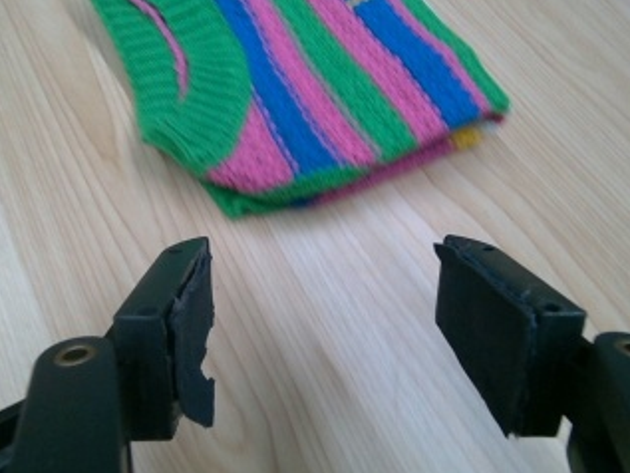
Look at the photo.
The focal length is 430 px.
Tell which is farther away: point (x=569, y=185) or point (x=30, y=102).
Point (x=569, y=185)

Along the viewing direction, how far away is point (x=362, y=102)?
0.162 m

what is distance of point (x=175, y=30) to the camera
0.170 m

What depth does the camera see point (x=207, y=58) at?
0.165 m

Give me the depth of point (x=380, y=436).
0.133 m

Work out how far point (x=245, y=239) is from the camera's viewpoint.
0.150 m

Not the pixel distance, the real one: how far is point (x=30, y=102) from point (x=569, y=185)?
0.221 m

